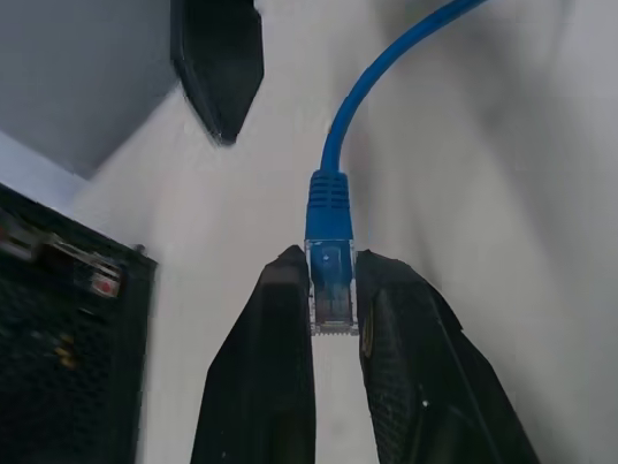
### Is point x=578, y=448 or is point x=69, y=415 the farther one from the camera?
point x=69, y=415

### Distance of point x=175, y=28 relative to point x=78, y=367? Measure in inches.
7.9

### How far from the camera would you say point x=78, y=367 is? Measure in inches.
9.7

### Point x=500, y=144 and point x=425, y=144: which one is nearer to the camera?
point x=500, y=144

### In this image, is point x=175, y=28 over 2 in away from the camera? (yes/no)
Yes.

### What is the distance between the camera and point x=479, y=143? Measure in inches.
6.7

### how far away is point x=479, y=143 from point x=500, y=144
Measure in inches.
0.3

